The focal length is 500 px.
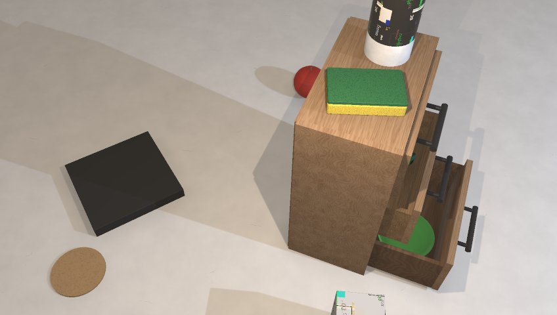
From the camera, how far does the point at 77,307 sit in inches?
36.20

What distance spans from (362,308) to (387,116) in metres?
0.309

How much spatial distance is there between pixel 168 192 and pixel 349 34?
498mm

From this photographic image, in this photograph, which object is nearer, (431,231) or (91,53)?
(431,231)

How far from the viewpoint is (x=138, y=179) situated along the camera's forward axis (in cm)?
107.3

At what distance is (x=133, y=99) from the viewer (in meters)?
1.263

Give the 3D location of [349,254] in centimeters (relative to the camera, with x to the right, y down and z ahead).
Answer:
(13.3, 18.1, 92.7)

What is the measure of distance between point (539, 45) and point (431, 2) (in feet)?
1.119

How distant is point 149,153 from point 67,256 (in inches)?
10.89

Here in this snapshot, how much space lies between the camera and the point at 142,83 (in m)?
1.302

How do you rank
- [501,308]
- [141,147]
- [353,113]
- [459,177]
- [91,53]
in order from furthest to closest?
[91,53] → [141,147] → [459,177] → [501,308] → [353,113]

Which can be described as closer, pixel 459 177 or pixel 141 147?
pixel 459 177

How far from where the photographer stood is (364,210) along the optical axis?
80.7 centimetres

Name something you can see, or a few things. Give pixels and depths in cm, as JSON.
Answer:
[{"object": "box", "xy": [123, 182], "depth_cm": 106.8}, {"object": "sponge", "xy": [365, 92], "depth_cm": 72.1}, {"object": "coaster", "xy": [77, 272], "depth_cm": 96.0}]

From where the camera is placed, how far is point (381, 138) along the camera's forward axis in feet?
2.296

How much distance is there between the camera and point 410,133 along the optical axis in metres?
0.724

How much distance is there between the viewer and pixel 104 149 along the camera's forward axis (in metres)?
1.124

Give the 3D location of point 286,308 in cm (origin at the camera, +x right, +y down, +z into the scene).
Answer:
(1.5, 28.0, 92.4)
